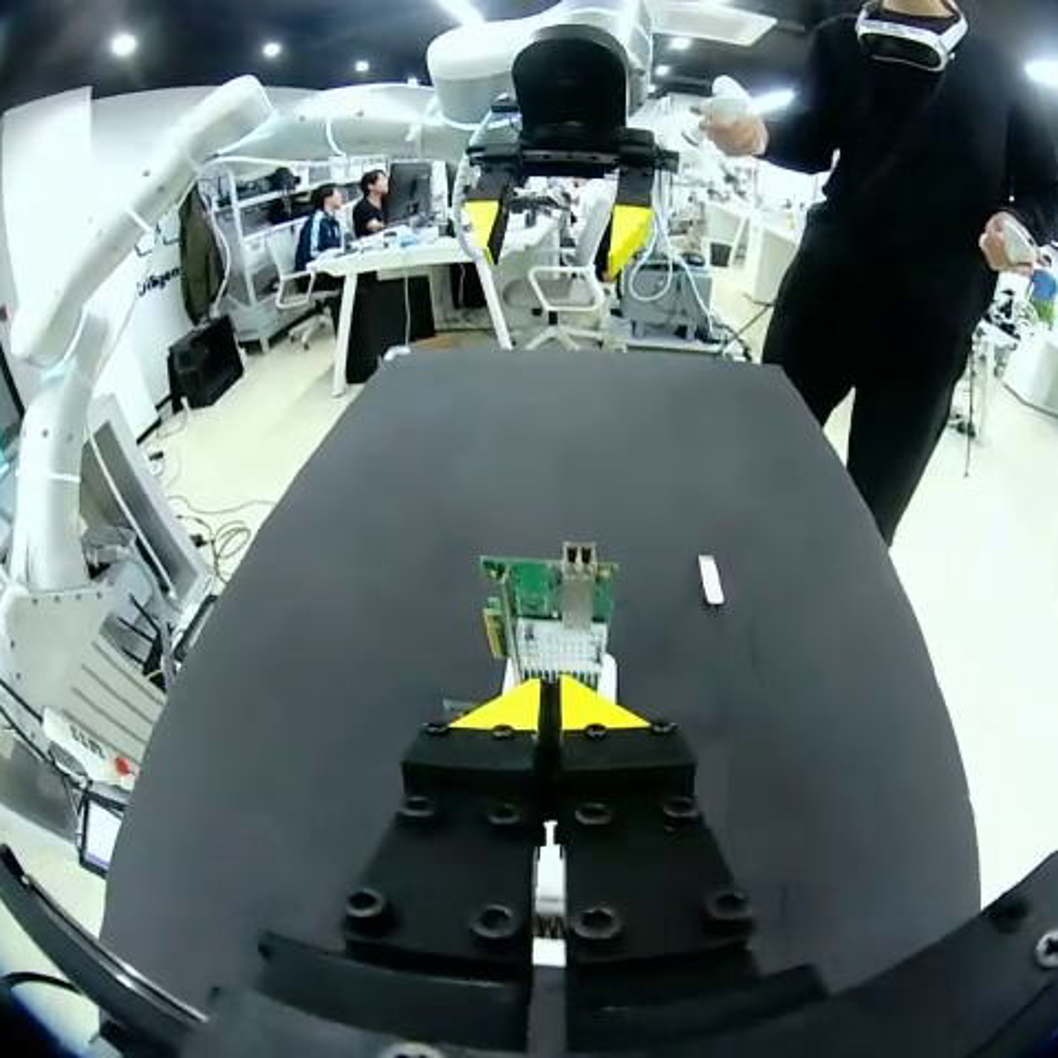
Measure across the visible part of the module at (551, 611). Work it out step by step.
Real size ≈ 6.5 cm
Edges: (486, 606), (611, 617)
Apparent size = √((611 − 486)² + (617 − 606)²) = 125 px
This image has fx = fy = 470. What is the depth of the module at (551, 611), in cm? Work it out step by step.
Depth = focal length × real size ÷ apparent size = 470 × 6.5 ÷ 125 = 24.4 cm
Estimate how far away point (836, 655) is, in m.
0.321
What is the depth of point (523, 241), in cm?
181.6
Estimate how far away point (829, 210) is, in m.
0.614
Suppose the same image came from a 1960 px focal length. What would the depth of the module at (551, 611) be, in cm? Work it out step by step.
Depth = focal length × real size ÷ apparent size = 1960 × 6.5 ÷ 125 = 101.9 cm
